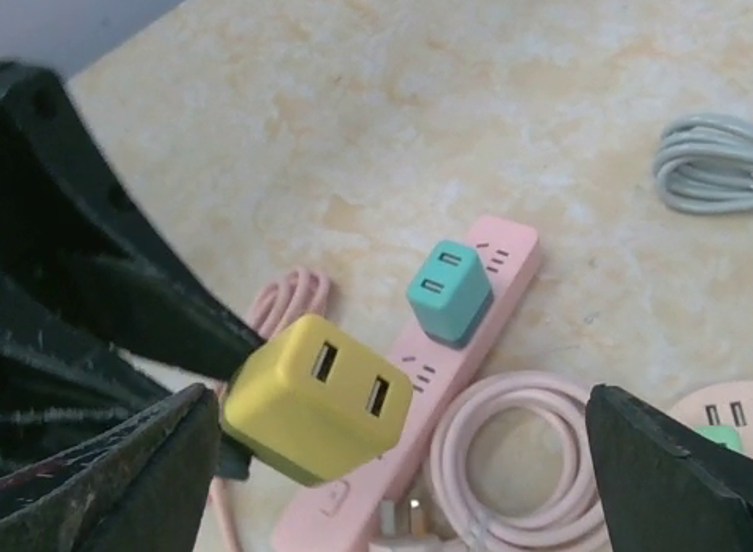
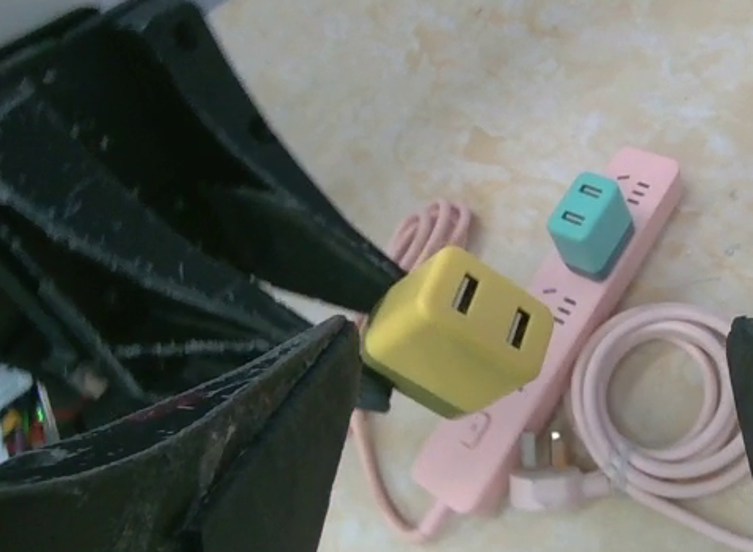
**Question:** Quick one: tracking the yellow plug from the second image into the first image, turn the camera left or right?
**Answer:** left

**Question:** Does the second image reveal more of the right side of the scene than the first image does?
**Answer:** no

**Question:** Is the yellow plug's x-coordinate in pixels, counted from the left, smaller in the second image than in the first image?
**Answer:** no

